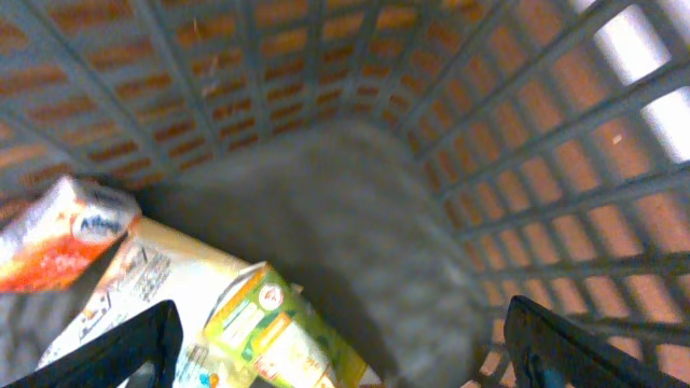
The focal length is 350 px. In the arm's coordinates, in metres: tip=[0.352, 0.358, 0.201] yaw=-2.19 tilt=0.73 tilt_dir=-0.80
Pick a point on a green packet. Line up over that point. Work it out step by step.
Green packet: at (274, 337)
Going straight down, the gripper lands at: (308, 299)
Error right in the image ≈ -0.021 m
Error up in the image ≈ -0.020 m
Image right, in the arm's axes = (cos(yaw), sin(yaw)) = (cos(-2.19), sin(-2.19)) = (-0.580, -0.814)
Image up, in the arm's axes = (-sin(yaw), cos(yaw)) = (0.814, -0.580)
Move = error right × image right + error up × image up = -0.021 × (-0.580, -0.814) + (-0.020) × (0.814, -0.580) = (-0.004, 0.029) m
New position = tip + move = (0.352, 0.358) + (-0.004, 0.029) = (0.348, 0.387) m
Length of the move = √((-0.004)² + 0.029²) = 0.029 m
Lined up to begin with (within 0.02 m)? 0.029 ≥ 0.02, so no
